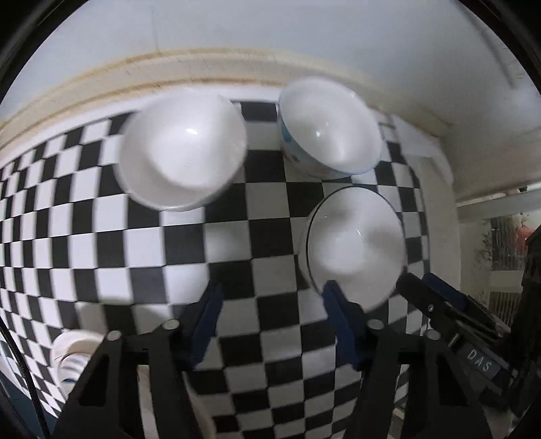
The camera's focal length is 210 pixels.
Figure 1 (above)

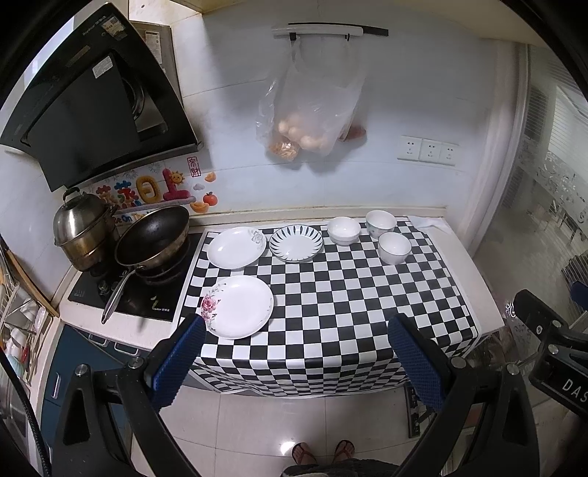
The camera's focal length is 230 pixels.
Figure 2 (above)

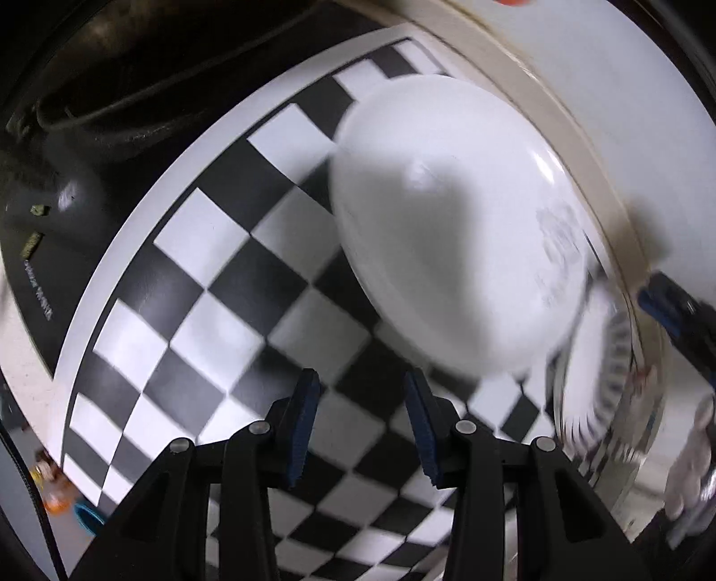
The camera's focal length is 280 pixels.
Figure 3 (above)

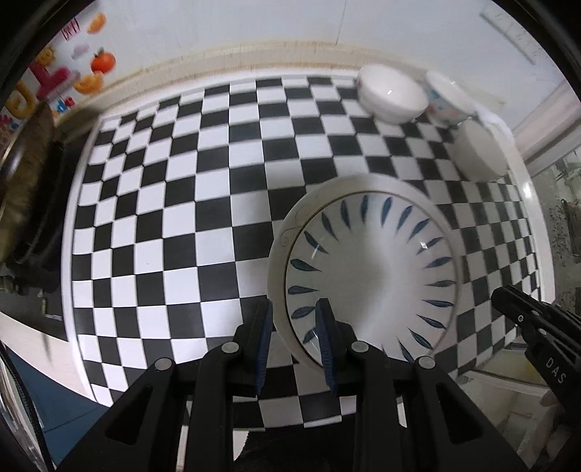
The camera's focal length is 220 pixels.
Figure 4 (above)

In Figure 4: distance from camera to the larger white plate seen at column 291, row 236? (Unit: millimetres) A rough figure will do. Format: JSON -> {"answer_mm": 184}
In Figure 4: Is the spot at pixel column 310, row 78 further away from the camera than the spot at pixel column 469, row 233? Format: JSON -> {"answer": true}
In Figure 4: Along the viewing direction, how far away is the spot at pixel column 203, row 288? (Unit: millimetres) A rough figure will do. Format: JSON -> {"answer_mm": 216}
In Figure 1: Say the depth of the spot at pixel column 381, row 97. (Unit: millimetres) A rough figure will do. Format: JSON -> {"answer_mm": 247}
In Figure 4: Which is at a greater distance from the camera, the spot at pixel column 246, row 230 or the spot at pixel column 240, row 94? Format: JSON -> {"answer": "spot at pixel column 240, row 94"}
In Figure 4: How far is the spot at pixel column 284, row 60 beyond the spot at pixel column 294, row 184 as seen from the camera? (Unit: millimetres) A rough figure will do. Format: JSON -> {"answer_mm": 50}
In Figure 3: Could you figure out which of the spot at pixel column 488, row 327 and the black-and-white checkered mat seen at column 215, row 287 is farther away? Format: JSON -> {"answer": "spot at pixel column 488, row 327"}
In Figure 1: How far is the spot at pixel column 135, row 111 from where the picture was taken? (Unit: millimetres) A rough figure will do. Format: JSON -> {"answer_mm": 185}
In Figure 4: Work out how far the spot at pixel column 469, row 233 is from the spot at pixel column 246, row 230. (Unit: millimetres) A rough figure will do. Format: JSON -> {"answer_mm": 307}
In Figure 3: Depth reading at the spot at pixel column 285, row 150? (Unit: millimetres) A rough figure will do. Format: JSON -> {"answer_mm": 104}
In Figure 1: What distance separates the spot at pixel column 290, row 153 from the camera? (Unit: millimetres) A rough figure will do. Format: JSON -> {"answer_mm": 181}
